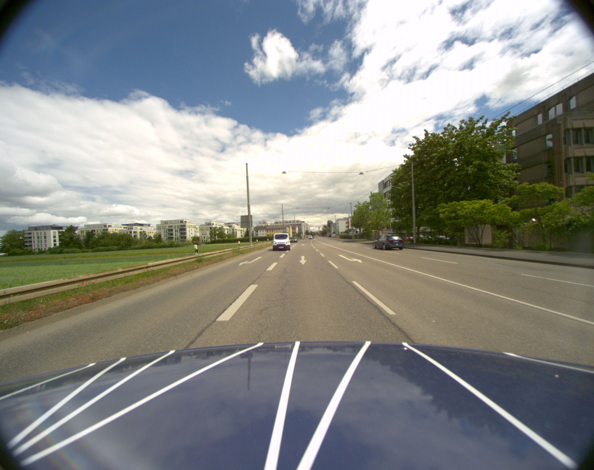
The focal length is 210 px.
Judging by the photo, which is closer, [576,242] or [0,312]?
[0,312]

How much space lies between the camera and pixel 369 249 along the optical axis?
22620 mm

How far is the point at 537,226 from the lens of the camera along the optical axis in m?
15.1

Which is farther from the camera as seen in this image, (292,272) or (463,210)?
(463,210)

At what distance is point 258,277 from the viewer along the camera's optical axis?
886 cm

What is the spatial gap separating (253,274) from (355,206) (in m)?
40.3

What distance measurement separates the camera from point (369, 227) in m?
50.0

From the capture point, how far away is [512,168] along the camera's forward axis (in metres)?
22.7

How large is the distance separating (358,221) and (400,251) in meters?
26.9

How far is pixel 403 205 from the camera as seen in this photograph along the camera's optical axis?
3353 cm

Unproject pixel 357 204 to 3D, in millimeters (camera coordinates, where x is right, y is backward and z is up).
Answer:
(12914, -45720, 7209)

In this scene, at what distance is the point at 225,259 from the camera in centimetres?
1375

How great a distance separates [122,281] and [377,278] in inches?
340

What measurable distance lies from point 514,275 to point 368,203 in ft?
128

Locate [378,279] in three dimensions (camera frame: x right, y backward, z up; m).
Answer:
(2.98, -7.73, -1.54)

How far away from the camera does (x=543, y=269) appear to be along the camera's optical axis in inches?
352

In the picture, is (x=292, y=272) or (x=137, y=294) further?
(x=292, y=272)

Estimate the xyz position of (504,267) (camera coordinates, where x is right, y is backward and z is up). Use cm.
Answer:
(945, -957, -137)

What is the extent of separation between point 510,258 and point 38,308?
58.7 feet

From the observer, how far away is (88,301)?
504cm

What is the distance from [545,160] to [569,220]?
1605cm

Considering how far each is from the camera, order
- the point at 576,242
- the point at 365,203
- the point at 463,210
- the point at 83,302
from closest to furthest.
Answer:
the point at 83,302 < the point at 576,242 < the point at 463,210 < the point at 365,203

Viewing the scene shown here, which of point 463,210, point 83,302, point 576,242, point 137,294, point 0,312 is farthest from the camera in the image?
point 463,210
